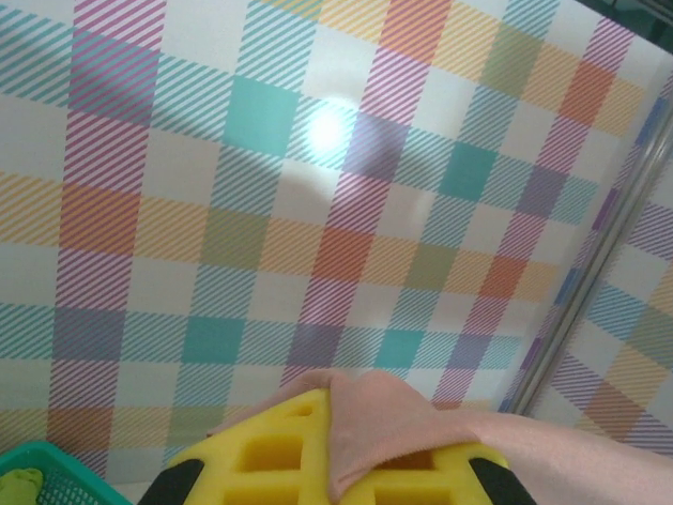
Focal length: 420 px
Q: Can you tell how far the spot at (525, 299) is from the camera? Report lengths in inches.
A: 34.4 inches
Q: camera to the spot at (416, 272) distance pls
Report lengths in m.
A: 0.745 metres
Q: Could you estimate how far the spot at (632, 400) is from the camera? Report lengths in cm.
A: 79.6 centimetres
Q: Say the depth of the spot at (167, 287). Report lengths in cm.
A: 60.0 centimetres
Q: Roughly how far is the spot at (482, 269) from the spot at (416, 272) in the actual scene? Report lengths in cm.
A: 14.3 centimetres
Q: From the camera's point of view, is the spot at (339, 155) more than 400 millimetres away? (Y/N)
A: Y
